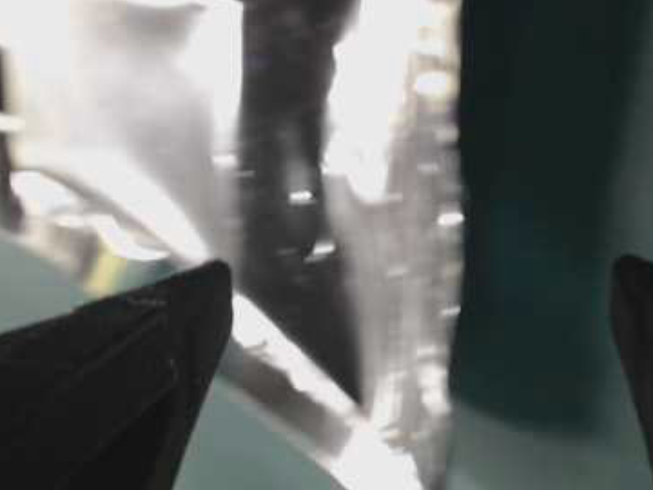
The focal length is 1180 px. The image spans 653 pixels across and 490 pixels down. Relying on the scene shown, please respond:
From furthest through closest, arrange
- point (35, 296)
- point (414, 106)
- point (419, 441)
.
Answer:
point (35, 296) → point (419, 441) → point (414, 106)

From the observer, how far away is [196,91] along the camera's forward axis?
233mm

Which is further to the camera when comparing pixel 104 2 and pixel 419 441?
pixel 104 2

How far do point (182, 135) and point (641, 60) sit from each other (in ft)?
0.342

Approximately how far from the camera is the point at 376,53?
196mm

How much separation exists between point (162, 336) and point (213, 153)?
98 mm

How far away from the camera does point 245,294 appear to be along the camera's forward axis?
242mm

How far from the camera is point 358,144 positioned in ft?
0.670

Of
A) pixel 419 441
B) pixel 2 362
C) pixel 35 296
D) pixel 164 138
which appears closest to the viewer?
pixel 2 362

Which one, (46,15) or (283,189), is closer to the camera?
(283,189)

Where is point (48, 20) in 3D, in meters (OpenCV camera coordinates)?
(-0.062, -0.050, 0.269)

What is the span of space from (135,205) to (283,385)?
2.13 inches

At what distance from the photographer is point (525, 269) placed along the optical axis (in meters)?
0.194

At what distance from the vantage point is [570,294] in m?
0.188

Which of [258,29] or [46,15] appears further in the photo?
[46,15]

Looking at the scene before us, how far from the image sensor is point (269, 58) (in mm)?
216

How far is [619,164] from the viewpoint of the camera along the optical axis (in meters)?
0.175

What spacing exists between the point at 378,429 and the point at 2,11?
140 millimetres

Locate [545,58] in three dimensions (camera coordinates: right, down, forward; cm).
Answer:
(3.4, -2.9, 18.1)

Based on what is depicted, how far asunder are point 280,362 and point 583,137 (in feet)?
0.293

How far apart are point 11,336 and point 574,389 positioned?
10.1 cm

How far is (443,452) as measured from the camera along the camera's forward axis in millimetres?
210

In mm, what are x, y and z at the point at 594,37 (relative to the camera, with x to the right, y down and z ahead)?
(40, -31, 173)
